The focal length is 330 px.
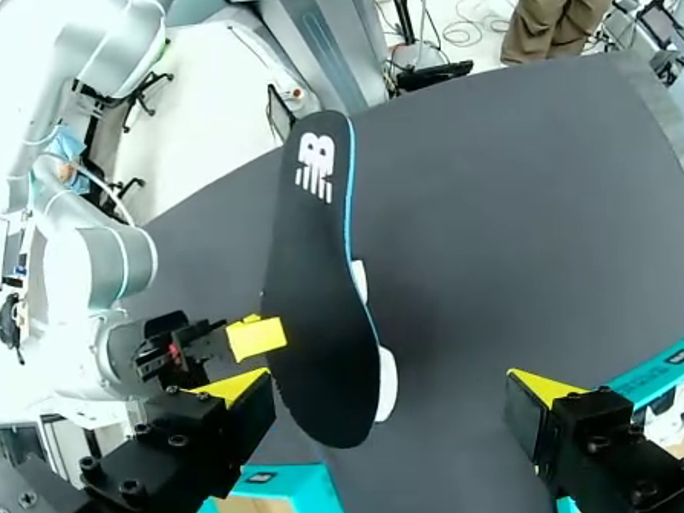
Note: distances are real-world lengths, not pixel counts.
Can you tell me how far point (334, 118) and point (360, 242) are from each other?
1.170ft

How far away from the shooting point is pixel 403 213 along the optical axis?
0.56 m

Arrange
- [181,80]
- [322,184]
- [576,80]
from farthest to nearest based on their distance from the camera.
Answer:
[181,80] > [576,80] > [322,184]

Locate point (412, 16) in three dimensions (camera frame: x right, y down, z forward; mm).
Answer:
(371, -1476, 1549)

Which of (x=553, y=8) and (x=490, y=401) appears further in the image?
(x=553, y=8)

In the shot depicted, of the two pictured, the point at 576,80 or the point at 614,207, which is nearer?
the point at 614,207

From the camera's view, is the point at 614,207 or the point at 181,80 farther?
the point at 181,80

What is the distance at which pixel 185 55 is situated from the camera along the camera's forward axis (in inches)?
93.65

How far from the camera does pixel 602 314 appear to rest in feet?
1.32

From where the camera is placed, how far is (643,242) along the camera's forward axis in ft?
1.27

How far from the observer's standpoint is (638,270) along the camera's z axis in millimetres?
386

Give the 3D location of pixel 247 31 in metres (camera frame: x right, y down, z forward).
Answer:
(-0.278, -0.590, 0.686)

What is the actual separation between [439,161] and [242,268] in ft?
1.48

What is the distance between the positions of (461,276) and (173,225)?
71.0cm

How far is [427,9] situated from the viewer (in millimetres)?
1554

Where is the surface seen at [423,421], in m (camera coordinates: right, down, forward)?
(0.127, 0.278, 0.479)

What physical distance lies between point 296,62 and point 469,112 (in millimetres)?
554

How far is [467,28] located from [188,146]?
6.334 ft

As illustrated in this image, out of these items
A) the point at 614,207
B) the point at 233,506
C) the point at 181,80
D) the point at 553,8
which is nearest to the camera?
the point at 614,207

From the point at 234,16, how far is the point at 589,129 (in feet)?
2.65

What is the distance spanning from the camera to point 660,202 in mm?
381

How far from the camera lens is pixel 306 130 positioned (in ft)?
0.80

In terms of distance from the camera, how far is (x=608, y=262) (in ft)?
1.35
